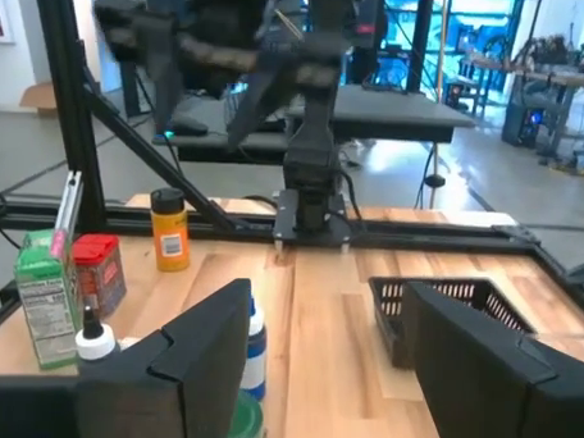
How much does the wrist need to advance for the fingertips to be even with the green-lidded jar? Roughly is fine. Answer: Estimated 88mm.
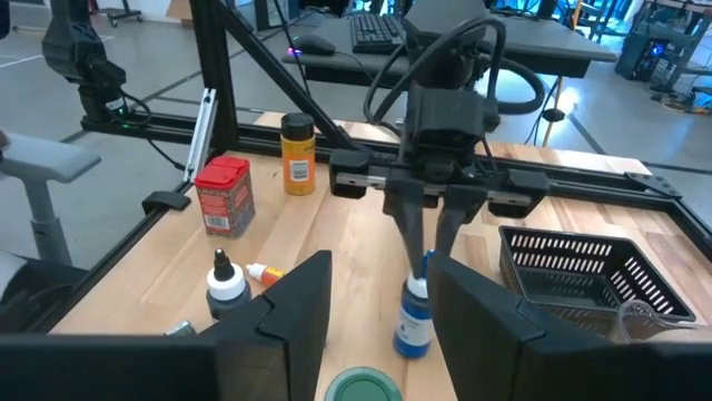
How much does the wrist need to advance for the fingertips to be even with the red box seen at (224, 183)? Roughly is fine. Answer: Estimated 294mm.
